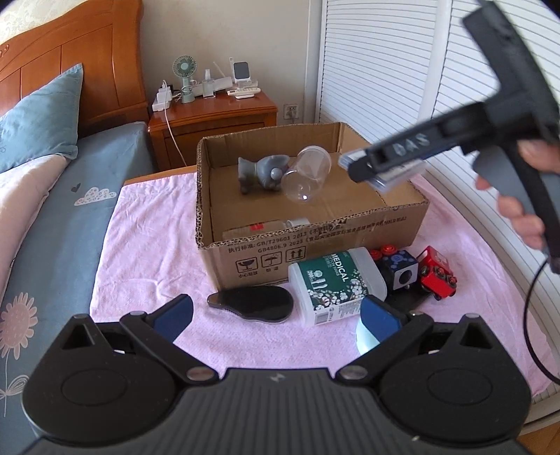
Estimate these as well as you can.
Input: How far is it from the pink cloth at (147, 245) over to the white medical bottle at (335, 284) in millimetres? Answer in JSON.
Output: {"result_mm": 247}
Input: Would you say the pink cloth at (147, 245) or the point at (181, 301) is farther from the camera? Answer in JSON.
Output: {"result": "pink cloth at (147, 245)"}
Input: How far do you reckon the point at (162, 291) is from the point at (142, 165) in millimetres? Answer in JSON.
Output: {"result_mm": 655}
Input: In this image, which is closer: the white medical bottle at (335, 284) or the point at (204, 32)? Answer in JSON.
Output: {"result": "white medical bottle at (335, 284)"}
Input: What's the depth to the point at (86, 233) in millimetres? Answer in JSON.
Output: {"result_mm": 454}
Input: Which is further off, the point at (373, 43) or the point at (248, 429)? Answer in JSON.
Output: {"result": "point at (373, 43)"}
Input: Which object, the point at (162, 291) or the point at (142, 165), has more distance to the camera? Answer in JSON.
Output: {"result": "point at (142, 165)"}
